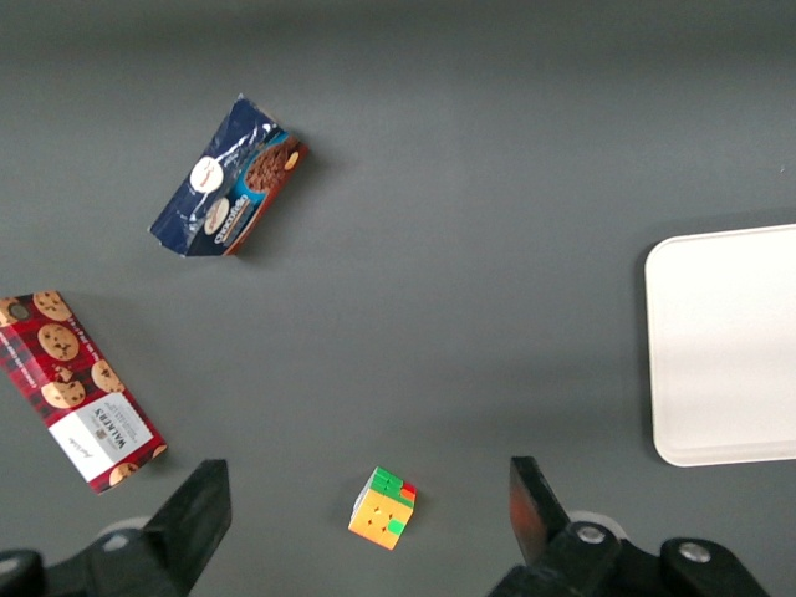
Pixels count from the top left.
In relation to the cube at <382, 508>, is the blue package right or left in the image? Left
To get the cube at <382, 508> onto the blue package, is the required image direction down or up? Up
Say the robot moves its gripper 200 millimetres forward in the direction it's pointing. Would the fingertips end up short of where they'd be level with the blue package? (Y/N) Y
